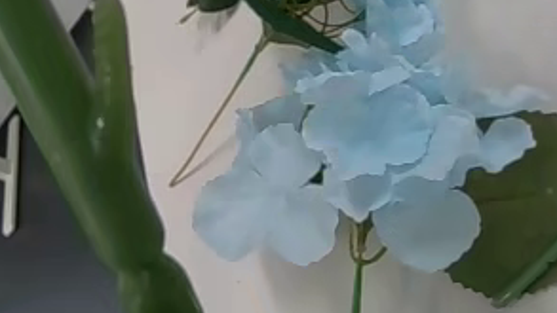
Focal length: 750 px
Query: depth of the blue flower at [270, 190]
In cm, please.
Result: roughly 31.5 centimeters
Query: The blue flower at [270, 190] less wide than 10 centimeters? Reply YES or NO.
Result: YES
